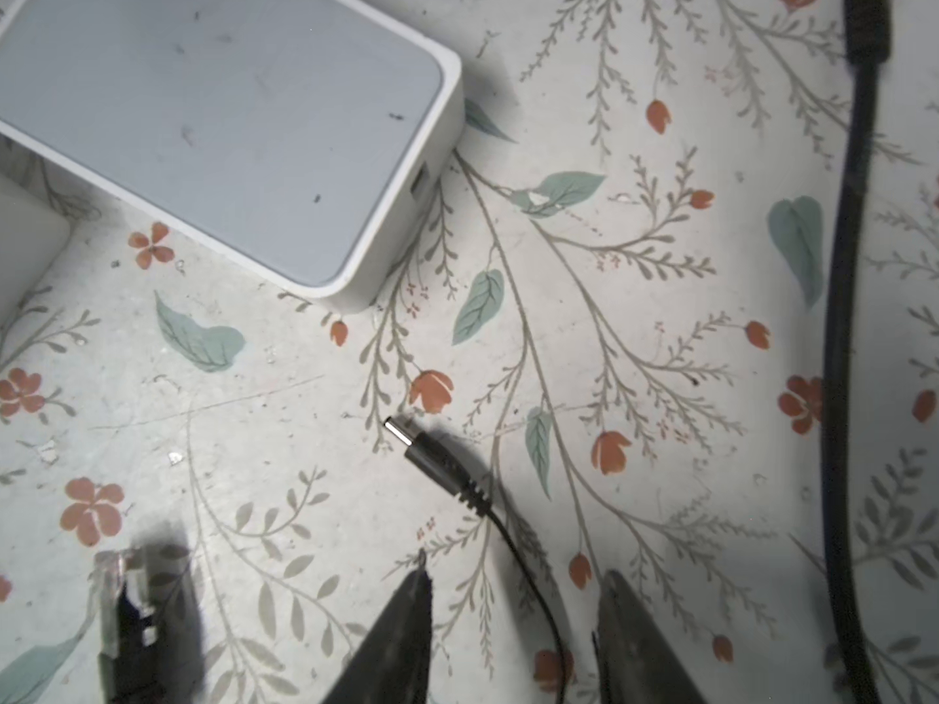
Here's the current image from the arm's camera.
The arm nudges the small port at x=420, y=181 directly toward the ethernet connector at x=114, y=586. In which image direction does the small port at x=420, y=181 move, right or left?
left

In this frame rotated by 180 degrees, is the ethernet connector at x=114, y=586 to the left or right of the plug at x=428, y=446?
right

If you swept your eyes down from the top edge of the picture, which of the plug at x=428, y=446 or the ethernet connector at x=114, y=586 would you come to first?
the plug

